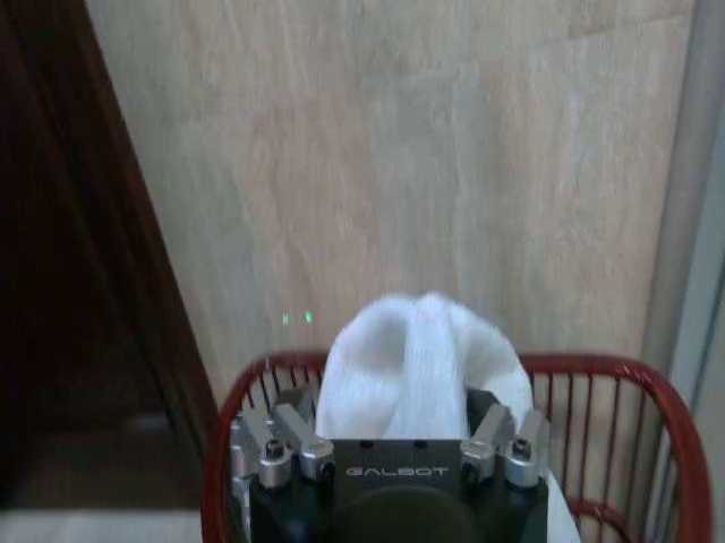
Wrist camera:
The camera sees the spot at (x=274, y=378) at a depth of 410 millimeters.
